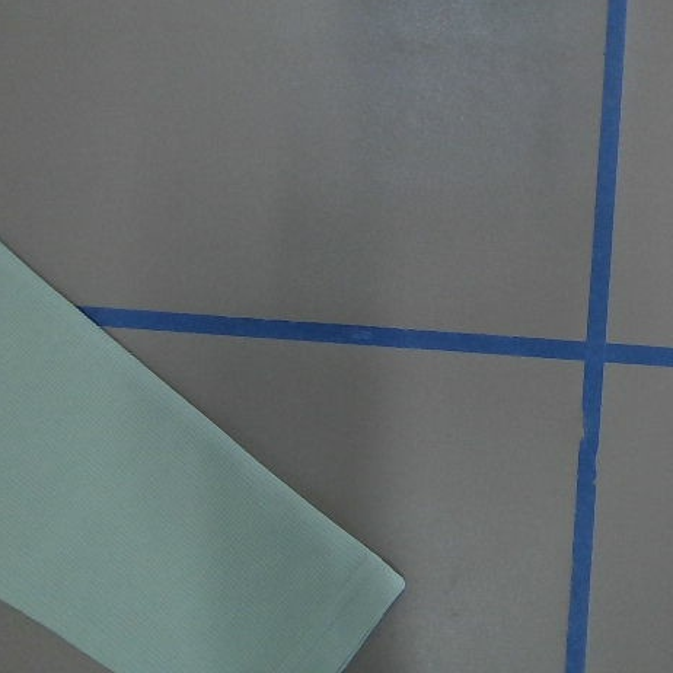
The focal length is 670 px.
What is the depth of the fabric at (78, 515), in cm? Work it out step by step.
Actual size ≈ 13.6 cm
Opposite edges: (6, 601), (178, 397)
Size in the image = √((178 - 6)² + (601 - 397)²) = 267 px
Distance from the camera = focal length × actual size / size in the image = 670 × 13.6 / 267 = 34.1 cm
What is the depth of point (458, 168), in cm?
35.2
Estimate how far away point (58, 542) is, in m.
0.344
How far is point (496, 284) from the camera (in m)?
0.349
